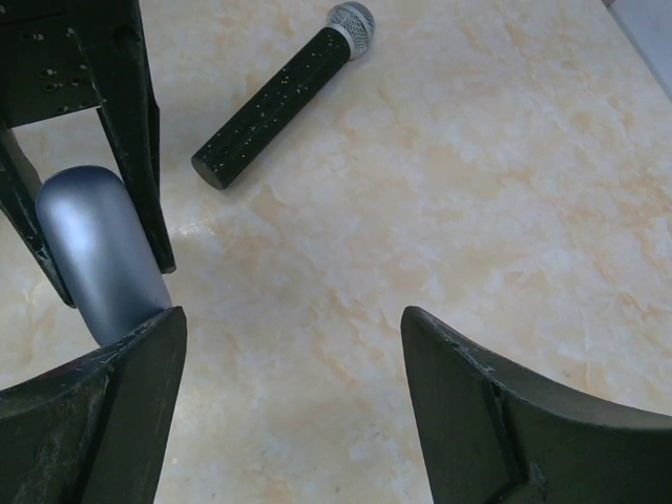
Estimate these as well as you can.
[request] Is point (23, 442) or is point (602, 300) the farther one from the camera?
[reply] point (602, 300)
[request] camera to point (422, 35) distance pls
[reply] 49.8 centimetres
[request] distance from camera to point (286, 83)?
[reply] 40.7 centimetres
